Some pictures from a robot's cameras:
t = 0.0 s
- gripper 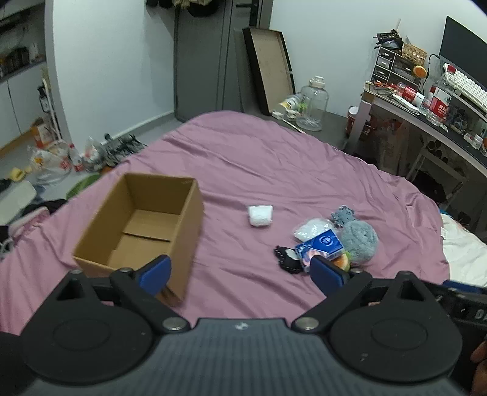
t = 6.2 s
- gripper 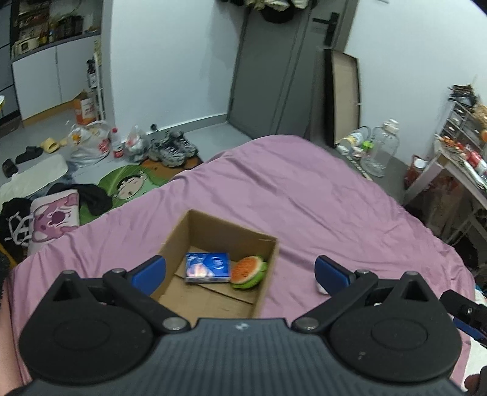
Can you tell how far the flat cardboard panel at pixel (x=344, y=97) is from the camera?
About 85 centimeters

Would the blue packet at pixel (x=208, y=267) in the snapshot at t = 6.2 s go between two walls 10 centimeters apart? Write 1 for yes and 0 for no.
1

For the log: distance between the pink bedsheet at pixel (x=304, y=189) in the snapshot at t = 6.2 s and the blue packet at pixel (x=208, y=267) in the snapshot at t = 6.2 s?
About 33 centimeters

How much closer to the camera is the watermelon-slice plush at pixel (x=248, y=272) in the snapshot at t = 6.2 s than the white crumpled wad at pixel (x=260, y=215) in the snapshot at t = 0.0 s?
8 centimeters

